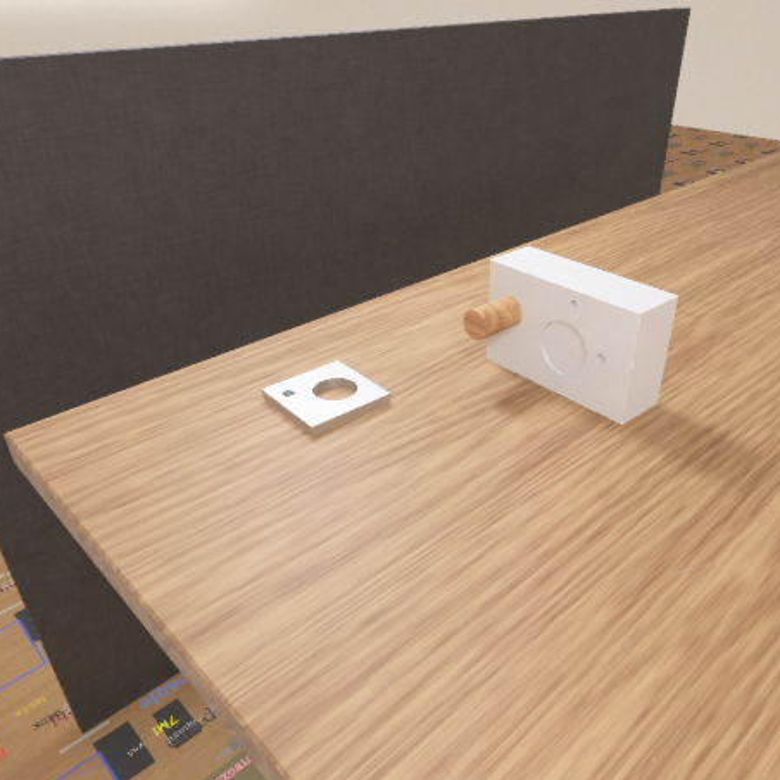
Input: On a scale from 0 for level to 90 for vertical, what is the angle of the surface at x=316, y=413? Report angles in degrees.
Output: 1
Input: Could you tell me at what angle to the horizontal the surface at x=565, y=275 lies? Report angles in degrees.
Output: 1
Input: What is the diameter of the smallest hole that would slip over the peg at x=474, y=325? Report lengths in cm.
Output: 2.6
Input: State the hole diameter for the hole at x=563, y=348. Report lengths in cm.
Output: 4.6
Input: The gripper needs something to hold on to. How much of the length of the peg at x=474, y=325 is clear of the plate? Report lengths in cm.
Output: 4.2
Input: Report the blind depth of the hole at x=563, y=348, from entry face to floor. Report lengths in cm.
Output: 0.4
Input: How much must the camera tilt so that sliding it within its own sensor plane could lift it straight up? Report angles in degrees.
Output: 30
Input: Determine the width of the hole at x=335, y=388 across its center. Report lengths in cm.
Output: 3.7
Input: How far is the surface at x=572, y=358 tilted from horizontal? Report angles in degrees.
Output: 90
